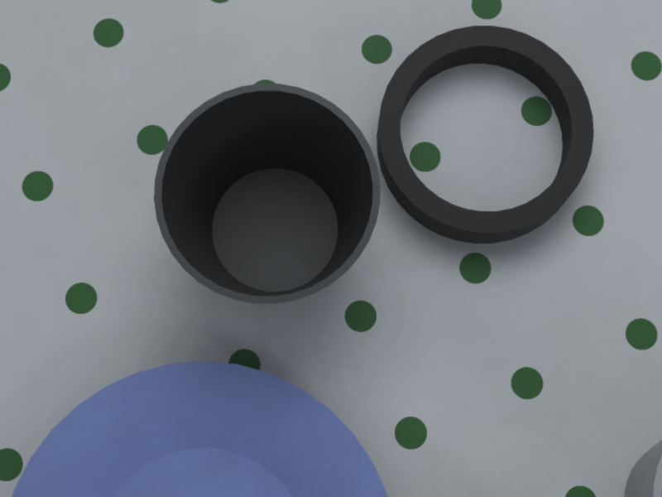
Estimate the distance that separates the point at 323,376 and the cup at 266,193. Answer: Approx. 87 mm
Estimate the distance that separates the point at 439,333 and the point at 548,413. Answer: Approx. 59 mm
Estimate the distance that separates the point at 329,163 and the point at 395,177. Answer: Approx. 30 mm
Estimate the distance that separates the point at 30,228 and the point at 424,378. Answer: Approx. 191 mm
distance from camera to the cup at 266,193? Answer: Approx. 582 mm
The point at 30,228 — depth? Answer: Approx. 583 mm
